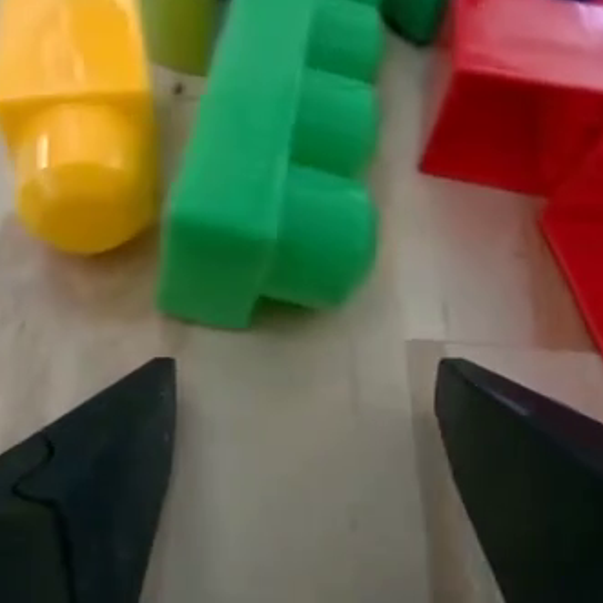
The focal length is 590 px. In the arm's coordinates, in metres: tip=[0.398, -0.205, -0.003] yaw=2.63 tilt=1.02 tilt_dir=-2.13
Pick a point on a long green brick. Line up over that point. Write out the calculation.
Long green brick: pixel (268, 152)
Where the gripper would land: (314, 395)
Gap right in the image ≈ -0.012 m
Gap up in the image ≈ 0.027 m
Image right, in the arm's axes = (cos(yaw), sin(yaw)) = (cos(2.63), sin(2.63)) = (-0.872, 0.490)
Image up, in the arm's axes = (-sin(yaw), cos(yaw)) = (-0.490, -0.872)
Move = gap right × image right + gap up × image up = -0.012 × (-0.872, 0.490) + 0.027 × (-0.490, -0.872) = (-0.003, -0.029) m
Goal = tip + move = (0.398, -0.205) + (-0.003, -0.029) = (0.395, -0.234) m
Distance to move = √((-0.003)² + (-0.029)²) = 0.029 m
Already lined up (within 0.02 m)? 0.029 ≥ 0.02, so no
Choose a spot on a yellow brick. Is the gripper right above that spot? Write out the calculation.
Yellow brick: pixel (68, 115)
Where the gripper would land: (314, 395)
Gap right in the image ≈ -0.049 m
Gap up in the image ≈ 0.040 m
Image right, in the arm's axes = (cos(yaw), sin(yaw)) = (cos(2.63), sin(2.63)) = (-0.872, 0.490)
Image up, in the arm's axes = (-sin(yaw), cos(yaw)) = (-0.490, -0.872)
Move = gap right × image right + gap up × image up = -0.049 × (-0.872, 0.490) + 0.040 × (-0.490, -0.872) = (0.023, -0.059) m
Goal = tip + move = (0.398, -0.205) + (0.023, -0.059) = (0.421, -0.264) m
Distance to move = √(0.023² + (-0.059)²) = 0.063 m
Lined up (within 0.02 m)? 0.063 ≥ 0.02, so no
